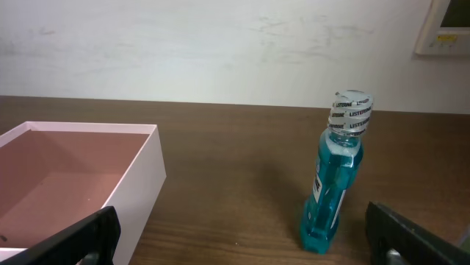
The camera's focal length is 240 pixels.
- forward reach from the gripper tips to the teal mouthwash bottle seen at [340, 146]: 10.8 centimetres
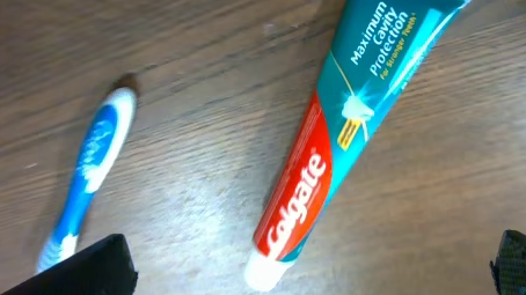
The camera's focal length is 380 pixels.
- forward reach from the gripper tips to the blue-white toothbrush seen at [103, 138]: 4.9 centimetres
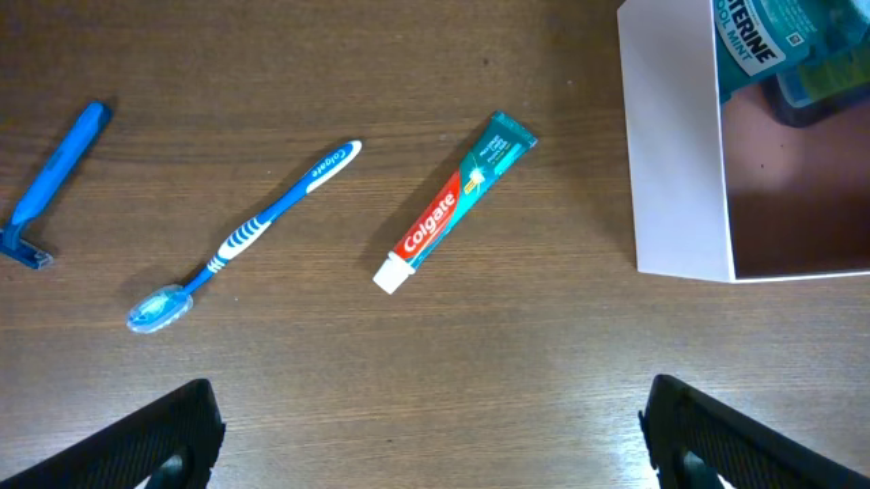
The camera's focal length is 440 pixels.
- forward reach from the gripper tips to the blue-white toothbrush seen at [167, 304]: 16.4 centimetres
